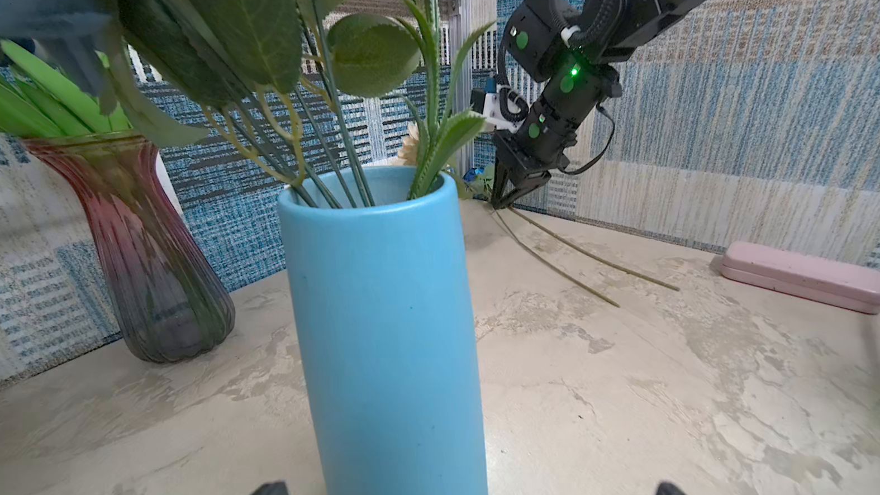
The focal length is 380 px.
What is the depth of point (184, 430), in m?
0.332
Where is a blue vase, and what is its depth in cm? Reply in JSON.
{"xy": [373, 261], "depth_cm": 13.3}
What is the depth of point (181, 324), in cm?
39.8
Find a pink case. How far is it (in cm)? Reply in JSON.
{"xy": [842, 284], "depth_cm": 44.6}
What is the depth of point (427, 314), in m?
0.149
